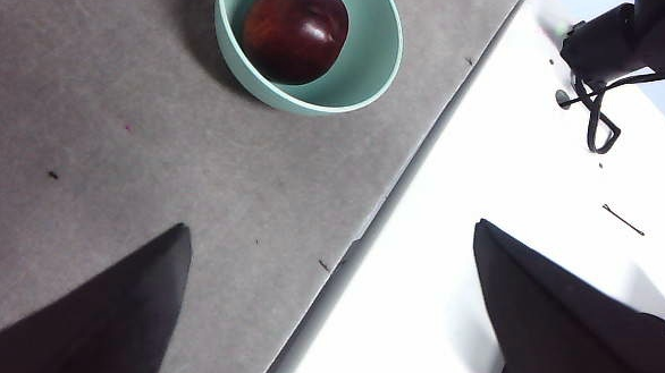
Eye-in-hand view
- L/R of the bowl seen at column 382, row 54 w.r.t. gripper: right
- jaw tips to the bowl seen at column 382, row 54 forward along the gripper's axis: 9 inches
